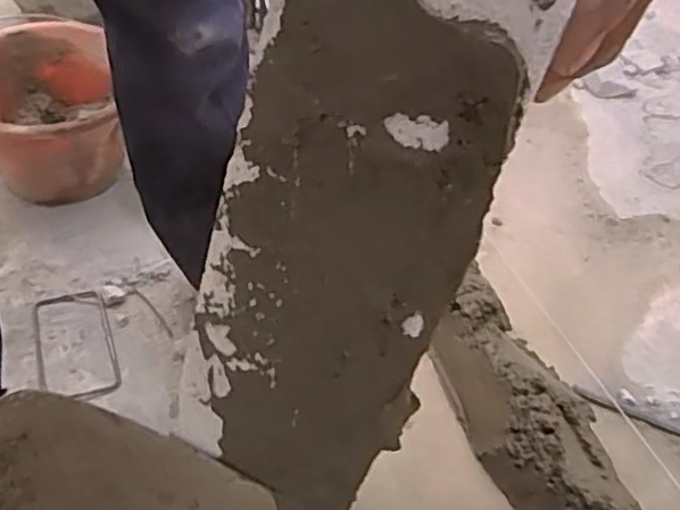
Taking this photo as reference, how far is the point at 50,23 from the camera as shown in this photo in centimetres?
101.0

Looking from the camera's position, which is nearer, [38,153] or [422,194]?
[422,194]

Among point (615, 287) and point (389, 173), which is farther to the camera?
point (615, 287)

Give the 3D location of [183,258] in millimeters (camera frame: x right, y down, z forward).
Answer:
(-157, 3, 745)

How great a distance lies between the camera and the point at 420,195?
204 millimetres

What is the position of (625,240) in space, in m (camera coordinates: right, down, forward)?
(0.392, -0.021, 1.012)

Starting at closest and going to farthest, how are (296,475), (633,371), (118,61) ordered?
(296,475)
(118,61)
(633,371)

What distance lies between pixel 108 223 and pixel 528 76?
842 mm

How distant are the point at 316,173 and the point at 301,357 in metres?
0.068

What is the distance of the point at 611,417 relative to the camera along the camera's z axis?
805 mm

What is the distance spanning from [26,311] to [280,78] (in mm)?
755

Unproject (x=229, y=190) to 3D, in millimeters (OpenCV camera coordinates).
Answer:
(-34, -20, 224)

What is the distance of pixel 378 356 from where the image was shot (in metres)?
0.237

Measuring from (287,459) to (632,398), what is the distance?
653 millimetres

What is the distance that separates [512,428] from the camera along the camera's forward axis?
0.738 meters

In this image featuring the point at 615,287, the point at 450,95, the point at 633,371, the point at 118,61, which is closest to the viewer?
the point at 450,95

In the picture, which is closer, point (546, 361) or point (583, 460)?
point (583, 460)

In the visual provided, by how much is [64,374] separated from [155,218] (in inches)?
8.52

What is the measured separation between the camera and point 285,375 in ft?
0.834

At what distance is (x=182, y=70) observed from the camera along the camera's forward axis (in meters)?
0.613

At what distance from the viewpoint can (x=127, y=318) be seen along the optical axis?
2.824 ft

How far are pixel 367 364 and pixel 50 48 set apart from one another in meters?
0.927

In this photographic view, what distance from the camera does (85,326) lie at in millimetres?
852
